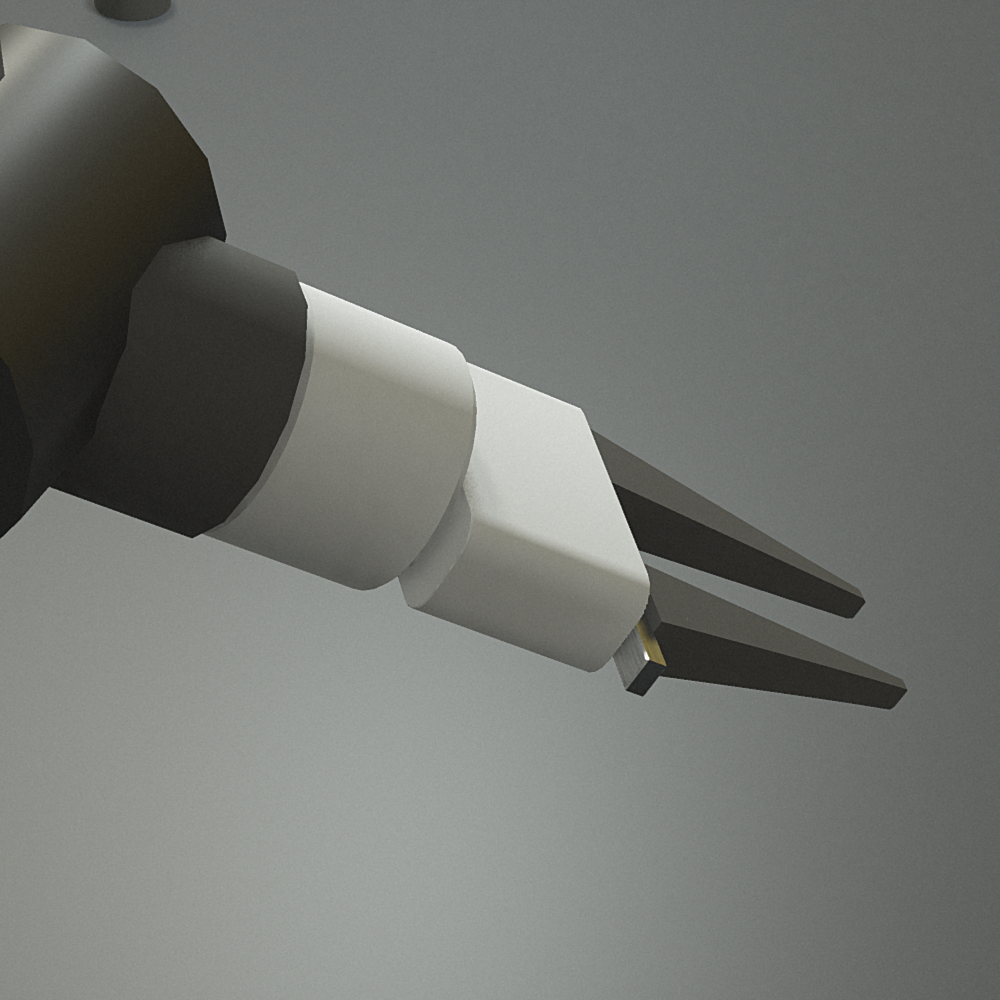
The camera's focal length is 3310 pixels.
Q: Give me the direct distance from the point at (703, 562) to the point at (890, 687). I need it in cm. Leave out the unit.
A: 6
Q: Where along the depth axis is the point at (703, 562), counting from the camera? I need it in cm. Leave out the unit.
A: 84
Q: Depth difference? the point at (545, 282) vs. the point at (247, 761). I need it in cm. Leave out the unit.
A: 22
